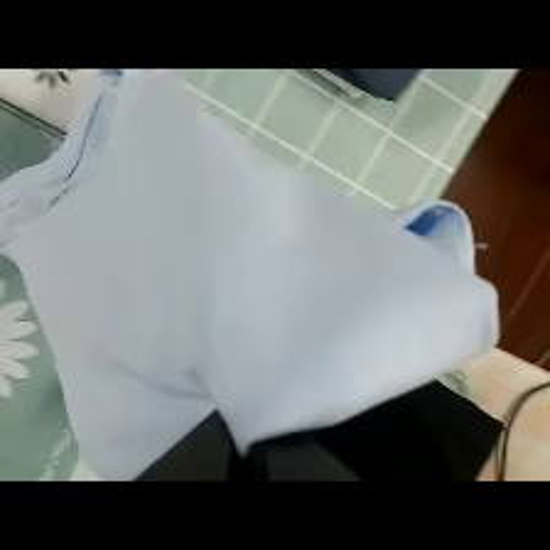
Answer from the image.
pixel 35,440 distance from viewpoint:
20.0 in
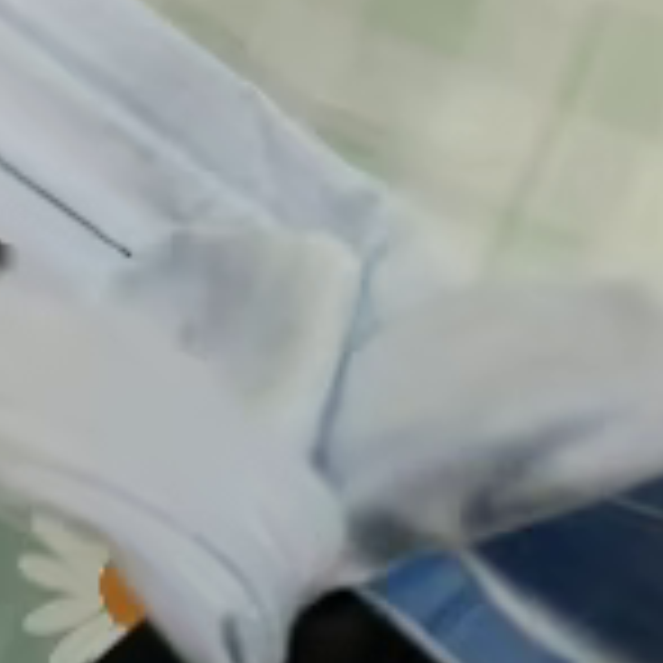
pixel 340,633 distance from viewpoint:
5.9 in
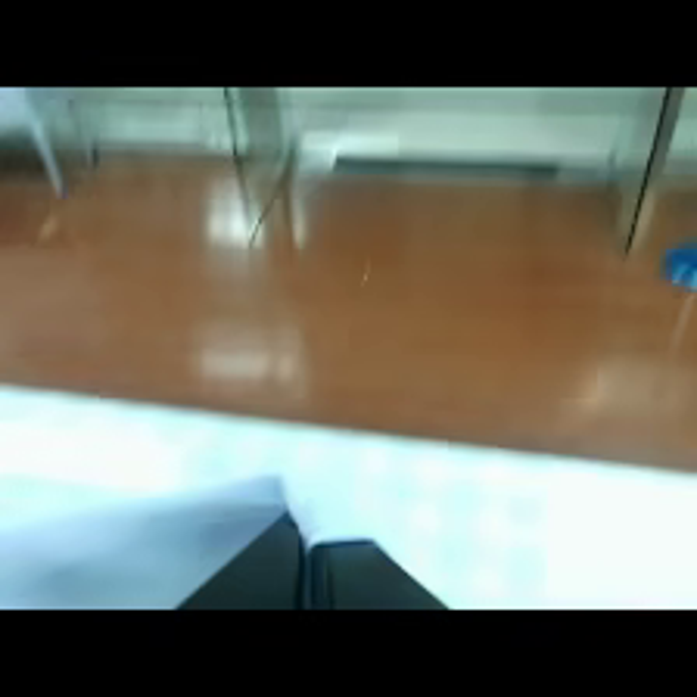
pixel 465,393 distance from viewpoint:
38.6 in
